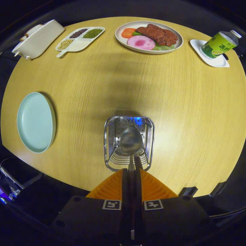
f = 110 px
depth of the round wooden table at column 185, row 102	23.3 centimetres
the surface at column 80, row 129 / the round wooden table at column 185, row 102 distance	27.5 centimetres
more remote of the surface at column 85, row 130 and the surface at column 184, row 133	The surface at column 85, row 130
